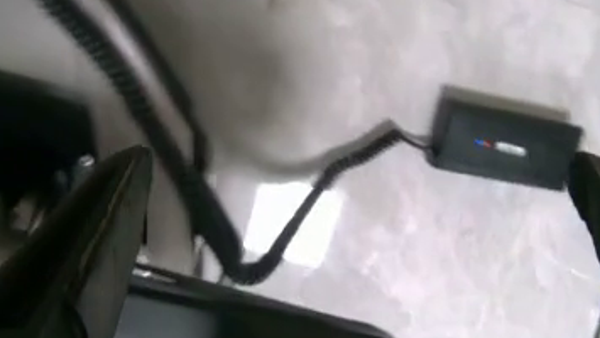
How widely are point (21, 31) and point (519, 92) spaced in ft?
2.067

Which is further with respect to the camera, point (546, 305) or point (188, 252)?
point (546, 305)

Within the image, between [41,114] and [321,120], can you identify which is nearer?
[41,114]

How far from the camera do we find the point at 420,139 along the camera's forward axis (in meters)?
0.791

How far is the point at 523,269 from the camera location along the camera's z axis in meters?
0.863

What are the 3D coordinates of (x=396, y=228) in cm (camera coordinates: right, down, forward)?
(14.6, 9.0, 83.4)

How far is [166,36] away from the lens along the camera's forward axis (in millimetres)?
721

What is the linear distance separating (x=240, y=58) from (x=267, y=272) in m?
0.302

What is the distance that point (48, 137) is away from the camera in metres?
0.497

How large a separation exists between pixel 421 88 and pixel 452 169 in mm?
122

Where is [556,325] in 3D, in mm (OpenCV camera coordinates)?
(426, 259, 898)

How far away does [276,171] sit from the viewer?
797mm

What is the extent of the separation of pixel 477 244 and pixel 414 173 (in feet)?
0.518

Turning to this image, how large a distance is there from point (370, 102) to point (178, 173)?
0.329 metres

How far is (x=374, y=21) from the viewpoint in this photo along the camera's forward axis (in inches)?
29.29

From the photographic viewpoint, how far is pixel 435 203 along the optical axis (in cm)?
82.1

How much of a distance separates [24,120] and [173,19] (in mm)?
282

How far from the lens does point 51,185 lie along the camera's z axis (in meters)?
0.507

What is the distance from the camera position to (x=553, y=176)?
0.790m

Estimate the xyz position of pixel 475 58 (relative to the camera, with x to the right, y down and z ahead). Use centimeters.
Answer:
(24.5, -15.5, 76.7)
